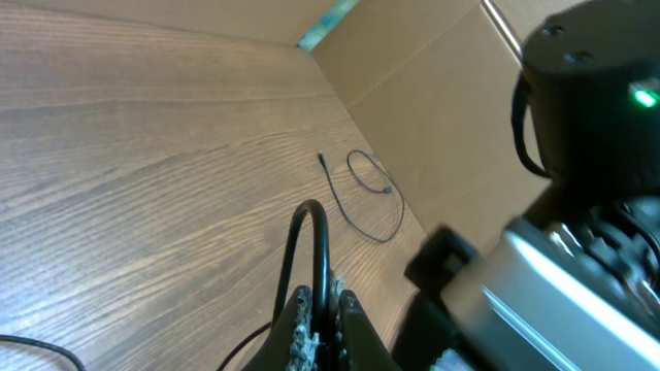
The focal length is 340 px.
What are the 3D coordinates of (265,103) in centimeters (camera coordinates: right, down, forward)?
(-14.2, -17.9, 72.7)

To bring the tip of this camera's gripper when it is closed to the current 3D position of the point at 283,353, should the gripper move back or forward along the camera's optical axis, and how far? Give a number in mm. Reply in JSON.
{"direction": "back", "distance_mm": 37}

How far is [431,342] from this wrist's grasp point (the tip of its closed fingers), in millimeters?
60

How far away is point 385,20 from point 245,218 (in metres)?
0.67

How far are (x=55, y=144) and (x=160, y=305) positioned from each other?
0.23 metres

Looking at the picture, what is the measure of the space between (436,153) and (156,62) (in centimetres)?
68.3

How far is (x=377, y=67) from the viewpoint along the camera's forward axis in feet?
3.04

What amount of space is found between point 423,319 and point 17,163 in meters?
0.44

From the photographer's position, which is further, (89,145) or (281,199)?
(281,199)

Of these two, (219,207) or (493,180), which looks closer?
(219,207)

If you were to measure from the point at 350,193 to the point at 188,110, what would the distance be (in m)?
0.39

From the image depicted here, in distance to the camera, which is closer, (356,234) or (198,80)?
(198,80)

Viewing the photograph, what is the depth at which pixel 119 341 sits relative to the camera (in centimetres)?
34.2

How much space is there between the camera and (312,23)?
0.92 metres

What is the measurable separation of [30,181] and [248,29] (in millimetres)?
569

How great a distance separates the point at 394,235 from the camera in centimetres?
84.1

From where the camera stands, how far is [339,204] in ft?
2.43

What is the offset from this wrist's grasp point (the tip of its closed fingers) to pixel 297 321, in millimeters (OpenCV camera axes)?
(-6, -5, -25)

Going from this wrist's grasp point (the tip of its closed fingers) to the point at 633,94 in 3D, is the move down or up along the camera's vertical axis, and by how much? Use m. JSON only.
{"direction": "up", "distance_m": 0.065}

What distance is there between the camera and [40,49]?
43.0 cm

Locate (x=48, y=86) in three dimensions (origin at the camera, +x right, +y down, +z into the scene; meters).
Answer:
(-0.354, -0.126, 0.416)

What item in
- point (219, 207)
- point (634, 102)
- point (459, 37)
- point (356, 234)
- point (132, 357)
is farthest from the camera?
point (459, 37)

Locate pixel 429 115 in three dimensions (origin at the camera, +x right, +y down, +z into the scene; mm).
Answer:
(261, -186, 888)

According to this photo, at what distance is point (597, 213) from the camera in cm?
14.9

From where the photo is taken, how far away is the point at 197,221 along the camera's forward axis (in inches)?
18.66

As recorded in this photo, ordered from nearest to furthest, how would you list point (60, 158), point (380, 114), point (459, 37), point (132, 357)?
point (132, 357)
point (60, 158)
point (459, 37)
point (380, 114)

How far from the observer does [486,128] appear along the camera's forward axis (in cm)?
82.4
